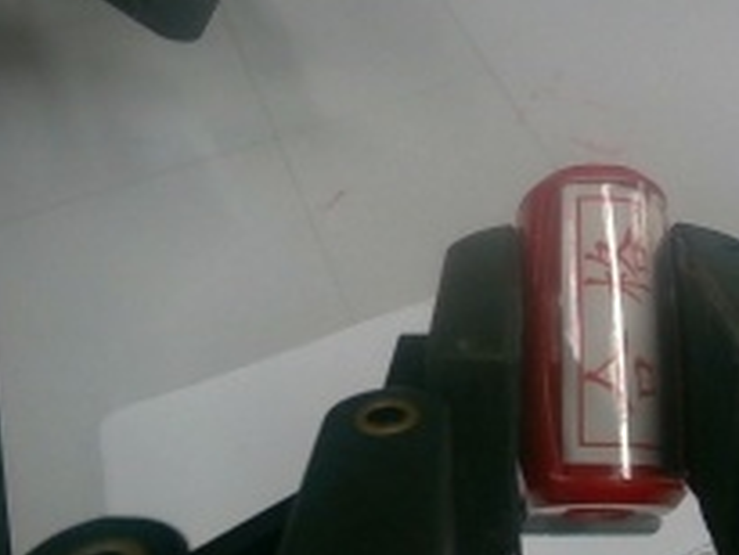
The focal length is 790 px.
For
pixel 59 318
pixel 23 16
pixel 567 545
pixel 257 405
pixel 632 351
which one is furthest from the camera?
pixel 23 16

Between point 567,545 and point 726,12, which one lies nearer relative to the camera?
point 567,545

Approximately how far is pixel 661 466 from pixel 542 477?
0.044 ft

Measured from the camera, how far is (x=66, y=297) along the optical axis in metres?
0.28

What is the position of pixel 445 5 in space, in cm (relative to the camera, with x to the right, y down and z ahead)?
(3.4, -12.3, 34.9)

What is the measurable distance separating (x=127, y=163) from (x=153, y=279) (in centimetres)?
5.7

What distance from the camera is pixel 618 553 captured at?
0.677 feet

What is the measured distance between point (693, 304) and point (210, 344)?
0.657 feet

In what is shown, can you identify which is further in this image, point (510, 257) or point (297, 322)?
point (297, 322)

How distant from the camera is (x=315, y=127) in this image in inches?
12.39

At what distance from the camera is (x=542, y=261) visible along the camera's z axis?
9.4 cm

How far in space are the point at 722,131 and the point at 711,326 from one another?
0.24 meters

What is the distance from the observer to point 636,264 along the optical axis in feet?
0.30

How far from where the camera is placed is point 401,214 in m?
0.28

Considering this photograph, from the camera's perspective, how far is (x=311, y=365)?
0.25 meters

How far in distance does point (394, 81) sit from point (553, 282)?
24.7 cm

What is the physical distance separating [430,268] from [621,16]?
6.25 inches

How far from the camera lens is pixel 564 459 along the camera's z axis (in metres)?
0.08

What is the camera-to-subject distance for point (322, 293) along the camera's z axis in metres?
0.27

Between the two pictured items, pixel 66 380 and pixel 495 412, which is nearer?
pixel 495 412

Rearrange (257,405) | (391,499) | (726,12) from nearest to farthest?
(391,499) → (257,405) → (726,12)

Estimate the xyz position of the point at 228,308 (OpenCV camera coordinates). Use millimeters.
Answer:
(-44, 10, 271)

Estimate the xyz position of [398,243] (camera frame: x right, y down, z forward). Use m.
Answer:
(0.011, -0.012, 0.278)
